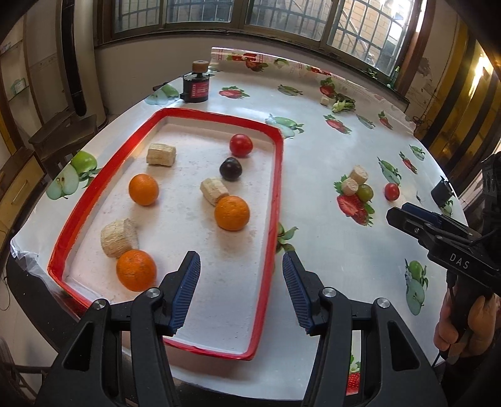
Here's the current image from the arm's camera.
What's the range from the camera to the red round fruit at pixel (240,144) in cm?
approx. 24.8 cm
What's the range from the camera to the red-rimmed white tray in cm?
approx. 14.5 cm
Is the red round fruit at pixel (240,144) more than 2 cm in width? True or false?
true
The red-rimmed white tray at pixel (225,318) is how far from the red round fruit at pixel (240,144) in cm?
approx. 20.6 cm
